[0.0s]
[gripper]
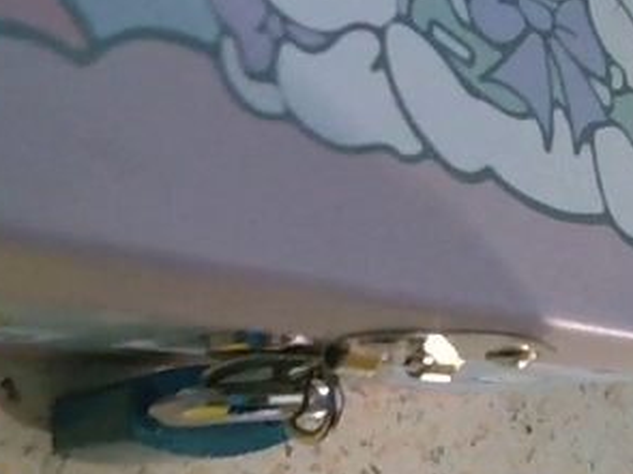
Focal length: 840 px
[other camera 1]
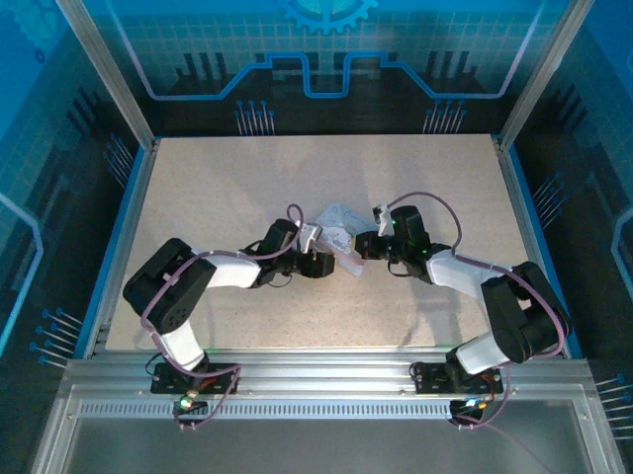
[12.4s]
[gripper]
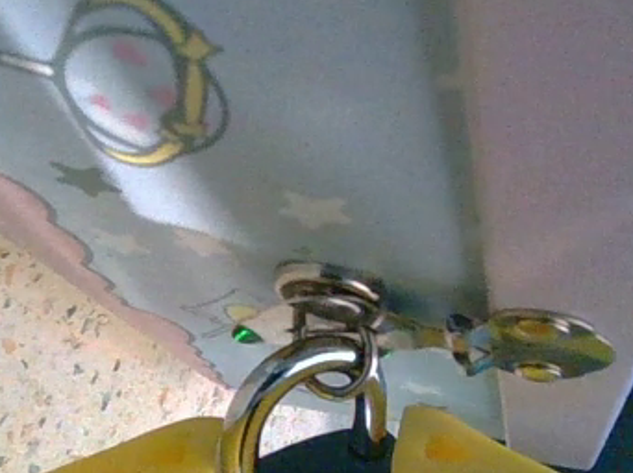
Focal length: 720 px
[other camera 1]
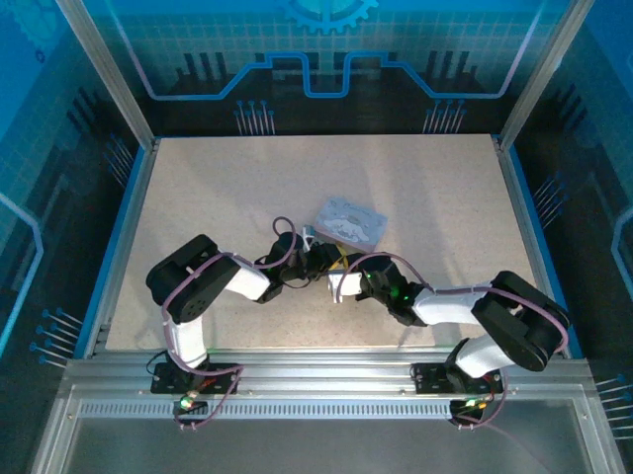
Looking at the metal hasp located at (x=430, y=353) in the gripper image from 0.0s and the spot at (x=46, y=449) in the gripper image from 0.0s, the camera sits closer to the metal hasp located at (x=430, y=353) in the gripper image from 0.0s.
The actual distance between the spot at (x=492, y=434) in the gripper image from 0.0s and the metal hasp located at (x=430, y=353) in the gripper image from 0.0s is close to 4.2 inches.
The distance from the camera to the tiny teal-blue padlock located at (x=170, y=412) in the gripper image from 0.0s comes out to 3.9 inches.
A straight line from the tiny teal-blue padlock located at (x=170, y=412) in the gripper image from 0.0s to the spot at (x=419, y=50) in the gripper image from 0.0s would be 2.1 inches long.
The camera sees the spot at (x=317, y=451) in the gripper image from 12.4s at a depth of 3.6 inches.
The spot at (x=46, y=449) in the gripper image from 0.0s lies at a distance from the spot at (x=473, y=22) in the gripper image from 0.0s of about 3.2 inches.
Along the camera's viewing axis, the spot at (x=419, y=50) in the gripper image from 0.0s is 2.6 inches out.
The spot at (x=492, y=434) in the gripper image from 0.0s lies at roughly 6.7 inches from the camera.
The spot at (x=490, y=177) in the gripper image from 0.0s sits 2.7 inches from the camera.
